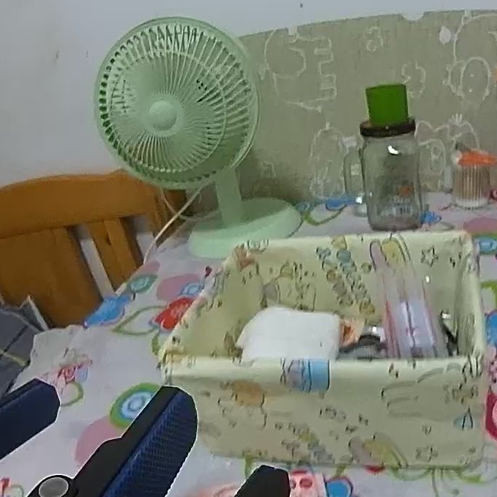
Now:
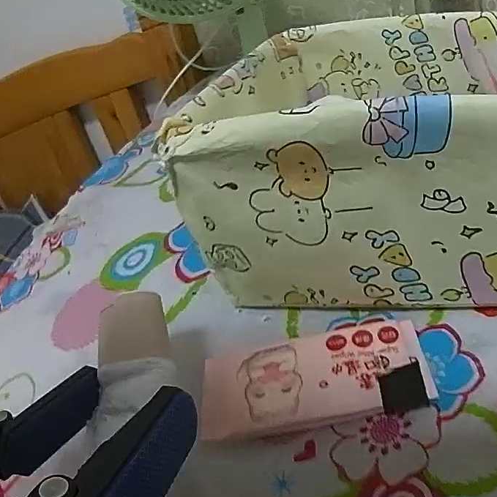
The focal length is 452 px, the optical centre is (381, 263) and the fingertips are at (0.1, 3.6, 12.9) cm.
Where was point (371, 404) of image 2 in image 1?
out of view
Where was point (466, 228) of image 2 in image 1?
[348, 427]
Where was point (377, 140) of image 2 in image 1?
[289, 383]
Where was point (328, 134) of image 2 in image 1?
[260, 379]
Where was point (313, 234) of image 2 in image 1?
[257, 423]
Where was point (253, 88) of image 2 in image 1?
[221, 302]
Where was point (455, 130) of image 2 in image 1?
[333, 381]
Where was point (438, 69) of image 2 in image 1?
[359, 278]
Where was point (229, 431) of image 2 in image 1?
out of view
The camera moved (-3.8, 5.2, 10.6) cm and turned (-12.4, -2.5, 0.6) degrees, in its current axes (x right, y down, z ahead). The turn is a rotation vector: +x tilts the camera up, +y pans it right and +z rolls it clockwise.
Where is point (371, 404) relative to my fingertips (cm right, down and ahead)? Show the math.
In image 1: out of view, so can't triangulate
Depth ~ 15.9 cm
Right of the camera = (x - centre x) * depth / focal length = (371 - 381) * 15.9 / 452 = -0.4 cm
Down from the camera = (y - centre y) * depth / focal length = (404 - 263) * 15.9 / 452 = 5.0 cm
Offset = (right, down, depth) - fingertips = (-0.4, 5.0, 15.9) - (0.1, 3.6, 12.9) = (-0.5, 1.4, 3.0) cm
If I closed now, would that point be between the fingertips? no
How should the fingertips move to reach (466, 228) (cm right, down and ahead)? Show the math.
In image 1: (348, 427)
Lens distortion: small
Without the rotation = (348, 427) rotated by (12.4, 2.5, -0.6) degrees = (370, 323)
Disparity in x = 370 - 466 = -96 px
Pixels from centre = 370 - 381 = -11 px
Depth = (focal length * move right - pixels from centre * move ahead) / disparity = (452 * (-3.8) - (-11) * 10.6) / (-96) = (-1717.6 - (-116.6)) / (-96) = -1601 / (-96) = 16.7 cm
Right of the camera = (x - centre x) * depth / focal length = (466 - 381) * 16.7 / 452 = 3.1 cm
Down from the camera = (y - centre y) * depth / focal length = (228 - 263) * 16.7 / 452 = -1.3 cm
Offset = (right, down, depth) - fingertips = (3.1, -1.3, 16.7) - (0.1, 3.6, 12.9) = (3.0, -4.9, 3.8) cm
If I closed now, would that point be between the fingertips? no
